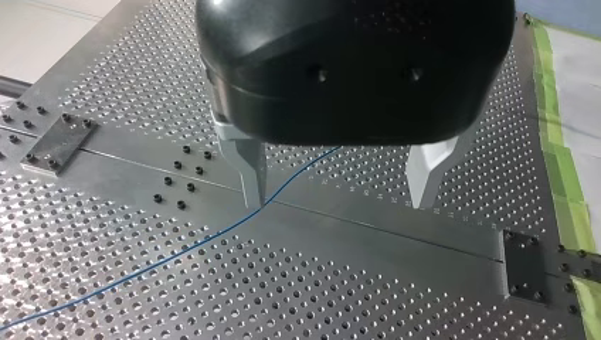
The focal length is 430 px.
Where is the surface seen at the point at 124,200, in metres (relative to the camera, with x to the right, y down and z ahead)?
(-0.223, 0.021, 0.532)

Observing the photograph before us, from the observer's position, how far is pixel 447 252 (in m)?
0.554

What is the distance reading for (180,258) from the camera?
49.4 centimetres

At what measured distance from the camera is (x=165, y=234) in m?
0.514

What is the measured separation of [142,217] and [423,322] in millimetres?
351

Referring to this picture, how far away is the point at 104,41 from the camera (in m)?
0.721

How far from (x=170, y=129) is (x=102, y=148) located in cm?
9.3

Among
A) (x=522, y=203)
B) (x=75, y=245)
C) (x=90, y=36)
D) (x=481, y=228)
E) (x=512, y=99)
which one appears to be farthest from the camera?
(x=512, y=99)

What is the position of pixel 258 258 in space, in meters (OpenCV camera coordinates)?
(-0.055, 0.089, 0.508)

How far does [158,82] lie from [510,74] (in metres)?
0.654

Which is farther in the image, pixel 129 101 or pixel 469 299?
pixel 129 101

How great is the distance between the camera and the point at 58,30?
1807mm

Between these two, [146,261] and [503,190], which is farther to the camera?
[503,190]

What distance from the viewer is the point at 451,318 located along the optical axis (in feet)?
1.627

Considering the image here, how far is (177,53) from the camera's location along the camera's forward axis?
732 mm

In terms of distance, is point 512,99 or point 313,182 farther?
point 512,99

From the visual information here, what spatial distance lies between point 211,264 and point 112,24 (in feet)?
1.664

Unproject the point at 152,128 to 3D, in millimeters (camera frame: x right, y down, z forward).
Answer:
(-218, -79, 615)

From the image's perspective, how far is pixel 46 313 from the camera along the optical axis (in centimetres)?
43.3

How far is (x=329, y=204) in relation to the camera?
22.64 inches

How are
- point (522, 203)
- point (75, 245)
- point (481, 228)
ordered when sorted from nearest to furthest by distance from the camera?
1. point (75, 245)
2. point (481, 228)
3. point (522, 203)

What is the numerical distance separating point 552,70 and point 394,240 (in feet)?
1.909

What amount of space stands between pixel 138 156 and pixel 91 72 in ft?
0.640
